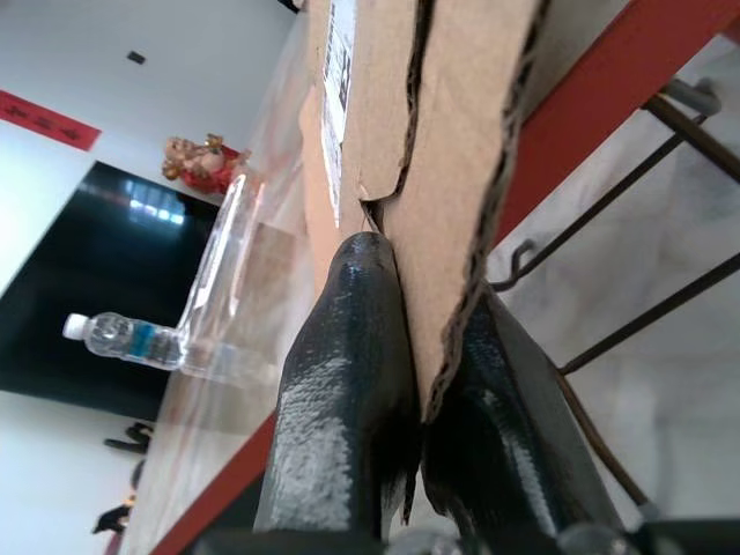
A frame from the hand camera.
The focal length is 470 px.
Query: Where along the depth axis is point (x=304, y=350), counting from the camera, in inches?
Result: Roughly 2.6 in from the viewpoint.
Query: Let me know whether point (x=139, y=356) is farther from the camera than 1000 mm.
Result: no
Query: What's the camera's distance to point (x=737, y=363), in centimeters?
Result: Looks like 74.7 cm.
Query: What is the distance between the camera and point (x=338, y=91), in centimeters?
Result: I'd estimate 14.3 cm.
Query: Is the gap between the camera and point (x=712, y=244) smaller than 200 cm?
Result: yes
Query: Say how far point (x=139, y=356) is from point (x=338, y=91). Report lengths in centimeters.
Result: Roughly 53.9 cm in a straight line.
